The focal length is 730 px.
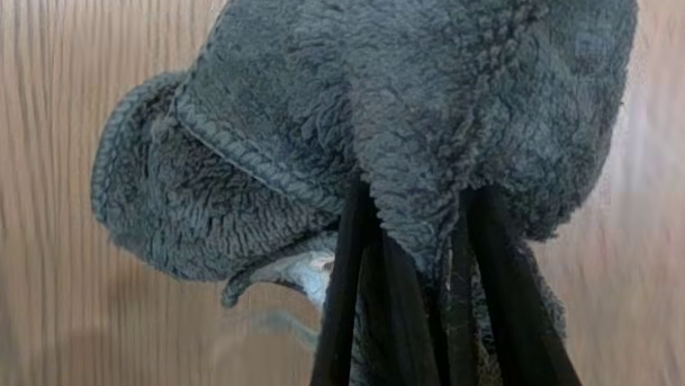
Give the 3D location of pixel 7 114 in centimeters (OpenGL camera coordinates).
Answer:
(-16.7, 3.9, -36.7)

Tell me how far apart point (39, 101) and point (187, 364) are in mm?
156

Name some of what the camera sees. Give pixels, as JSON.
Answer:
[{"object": "cloth", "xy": [449, 23]}]

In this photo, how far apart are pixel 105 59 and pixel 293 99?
0.911 ft

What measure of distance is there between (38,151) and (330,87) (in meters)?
0.30

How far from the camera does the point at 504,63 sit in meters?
0.10

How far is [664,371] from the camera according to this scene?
0.39m

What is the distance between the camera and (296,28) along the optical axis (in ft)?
0.35

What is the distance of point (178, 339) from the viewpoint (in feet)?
1.29

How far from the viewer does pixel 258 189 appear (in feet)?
0.39

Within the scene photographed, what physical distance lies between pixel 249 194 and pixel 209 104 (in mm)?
16

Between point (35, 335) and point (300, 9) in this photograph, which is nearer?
point (300, 9)

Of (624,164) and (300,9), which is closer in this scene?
(300,9)

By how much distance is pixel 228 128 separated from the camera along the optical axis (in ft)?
0.38

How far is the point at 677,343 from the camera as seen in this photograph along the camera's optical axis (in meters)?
0.38

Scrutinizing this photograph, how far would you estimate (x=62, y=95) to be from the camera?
36.4cm

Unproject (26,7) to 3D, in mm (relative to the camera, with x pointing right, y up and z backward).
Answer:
(-152, 89, -355)
